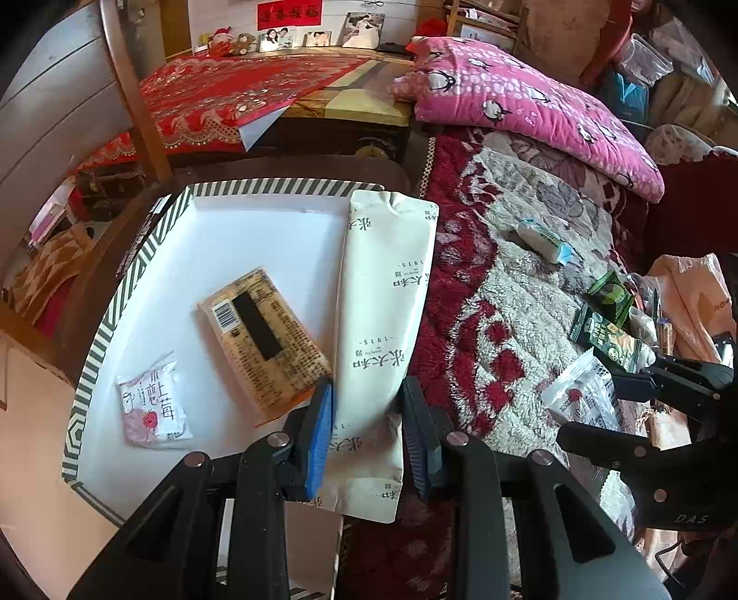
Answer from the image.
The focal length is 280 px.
### Which one is more in the foreground, the small pink strawberry packet or the striped white box? Tell me briefly.
I'd say the small pink strawberry packet.

### checking depth order, the tan barcode pack at (265, 336) or the long cream snack pack at (385, 304) nearer the camera? Tell me briefly.
I'd say the long cream snack pack.

### What's the actual width across the long cream snack pack at (385, 304)? Round it. Tell me briefly.
Maybe 3 centimeters.

### what is distance between the long cream snack pack at (385, 304) and the striped white box at (124, 295)
Round it. Tell me briefly.
That's roughly 24 centimeters.

